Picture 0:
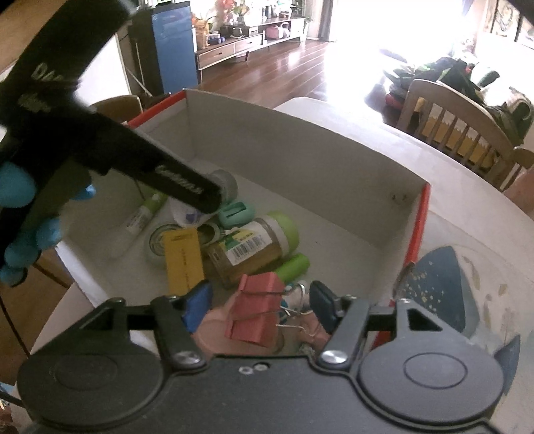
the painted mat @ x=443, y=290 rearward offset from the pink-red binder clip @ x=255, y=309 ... 5.5 cm
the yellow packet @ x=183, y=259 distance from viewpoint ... 18.2 cm
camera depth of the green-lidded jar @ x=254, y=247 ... 19.1 cm
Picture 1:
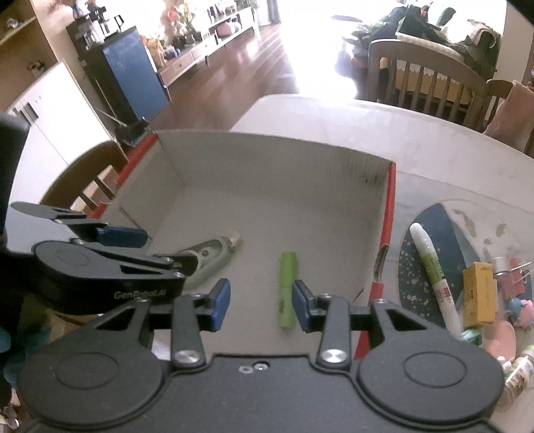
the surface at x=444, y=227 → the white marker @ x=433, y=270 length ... 7.9 cm
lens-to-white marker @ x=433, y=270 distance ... 22.4 cm
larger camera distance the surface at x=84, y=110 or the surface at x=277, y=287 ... the surface at x=84, y=110
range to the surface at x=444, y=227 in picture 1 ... 26.2 cm
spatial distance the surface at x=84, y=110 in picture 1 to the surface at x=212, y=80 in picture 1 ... 138.0 cm
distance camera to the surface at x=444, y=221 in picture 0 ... 25.2 cm
